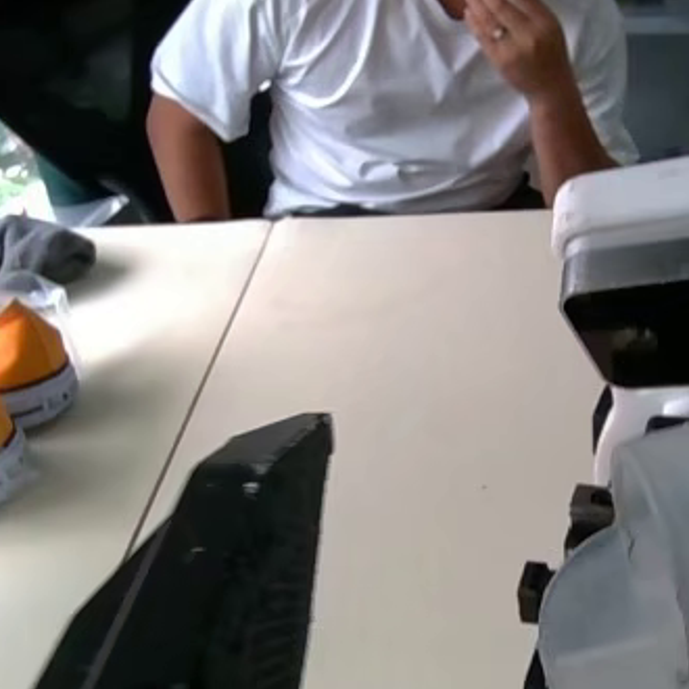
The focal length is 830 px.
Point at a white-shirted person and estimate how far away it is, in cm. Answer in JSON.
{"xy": [410, 46], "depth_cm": 92.1}
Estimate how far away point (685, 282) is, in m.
0.15
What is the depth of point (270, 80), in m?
0.96
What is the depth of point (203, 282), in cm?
63.7
